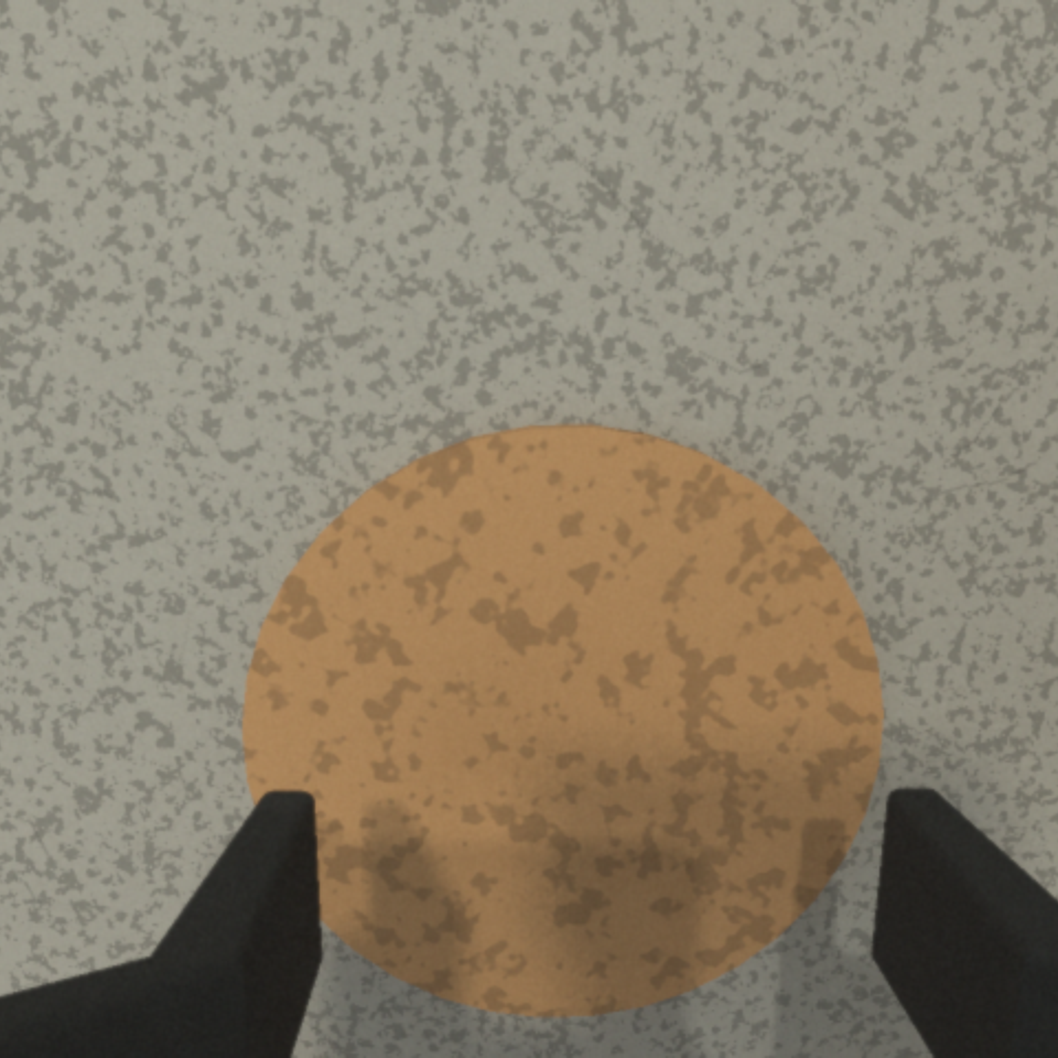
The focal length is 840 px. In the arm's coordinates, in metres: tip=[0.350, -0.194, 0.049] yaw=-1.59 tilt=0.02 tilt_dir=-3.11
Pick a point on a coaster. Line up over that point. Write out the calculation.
Coaster: at (567, 719)
Where the gripper would land: (583, 773)
Gap right in the picture ≈ -0.002 m
Gap up in the picture ≈ 0.008 m
Picture right, in the arm's axes = (cos(yaw), sin(yaw)) = (cos(-1.59), sin(-1.59)) = (-0.019, -1.000)
Picture up, in the arm's axes = (-sin(yaw), cos(yaw)) = (1.000, -0.019)
Move = gap right × picture right + gap up × picture up = -0.002 × (-0.019, -1.000) + 0.008 × (1.000, -0.019) = (0.008, 0.002) m
Goal = tip + move = (0.350, -0.194) + (0.008, 0.002) = (0.358, -0.192) m
Length of the move = √(0.008² + 0.002²) = 0.008 m
Already lined up (within 0.02 m)? 0.008 < 0.02, so yes
